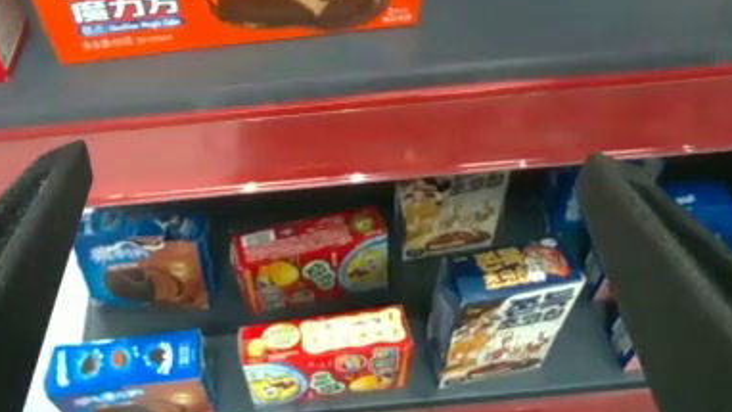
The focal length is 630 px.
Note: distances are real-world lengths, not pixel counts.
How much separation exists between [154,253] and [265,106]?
0.322 metres

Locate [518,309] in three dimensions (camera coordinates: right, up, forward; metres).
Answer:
(0.120, -0.083, 0.529)

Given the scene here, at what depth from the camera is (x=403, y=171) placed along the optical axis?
0.291 meters

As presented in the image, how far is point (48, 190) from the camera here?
4.01 inches

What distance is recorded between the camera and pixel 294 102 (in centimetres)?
27.0

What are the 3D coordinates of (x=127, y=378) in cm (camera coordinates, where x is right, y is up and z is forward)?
(-20.3, -14.7, 51.7)

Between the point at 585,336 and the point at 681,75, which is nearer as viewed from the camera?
the point at 681,75

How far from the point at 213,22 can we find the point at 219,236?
0.367 m

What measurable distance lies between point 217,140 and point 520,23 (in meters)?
0.150

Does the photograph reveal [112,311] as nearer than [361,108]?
No

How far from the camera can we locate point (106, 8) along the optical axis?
25.7cm

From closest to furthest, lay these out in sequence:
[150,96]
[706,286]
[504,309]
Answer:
[706,286]
[150,96]
[504,309]

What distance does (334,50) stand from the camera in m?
0.284

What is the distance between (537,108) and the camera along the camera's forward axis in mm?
288

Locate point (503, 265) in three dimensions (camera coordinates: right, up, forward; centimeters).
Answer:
(10.6, -4.7, 51.8)

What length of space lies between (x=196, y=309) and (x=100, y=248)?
0.126 meters

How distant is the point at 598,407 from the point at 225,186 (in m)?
0.489

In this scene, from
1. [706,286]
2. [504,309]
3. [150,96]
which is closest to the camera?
[706,286]

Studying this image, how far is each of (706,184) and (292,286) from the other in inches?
15.48

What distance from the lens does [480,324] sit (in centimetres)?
53.4

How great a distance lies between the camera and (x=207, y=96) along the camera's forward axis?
0.866 feet

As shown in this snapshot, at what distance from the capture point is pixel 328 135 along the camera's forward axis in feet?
0.903
